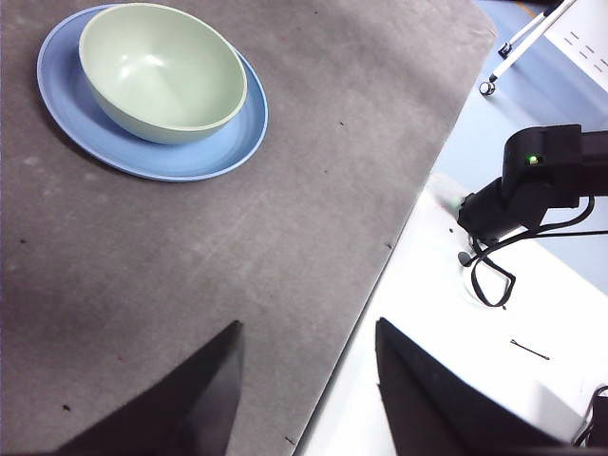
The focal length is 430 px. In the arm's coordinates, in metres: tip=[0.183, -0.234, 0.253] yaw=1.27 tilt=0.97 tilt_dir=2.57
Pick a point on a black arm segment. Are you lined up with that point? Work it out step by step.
Black arm segment: at (532, 185)
Where the gripper would land, going straight down: (192, 435)
Gap right in the image ~ 0.273 m
Gap up in the image ~ 0.214 m
Image right, in the arm's axes = (cos(yaw), sin(yaw)) = (cos(1.27), sin(1.27)) = (0.296, 0.955)
Image up, in the arm's axes = (-sin(yaw), cos(yaw)) = (-0.955, 0.296)
Move = gap right * image right + gap up * image up = 0.273 * (0.296, 0.955) + 0.214 * (-0.955, 0.296) = (-0.124, 0.324) m
Target = tip + move = (0.183, -0.234) + (-0.124, 0.324) = (0.059, 0.090) m
Distance to move = sqrt((-0.124)**2 + 0.324**2) = 0.347 m
Lined up (within 0.02 m)? 0.347 >= 0.02, so no
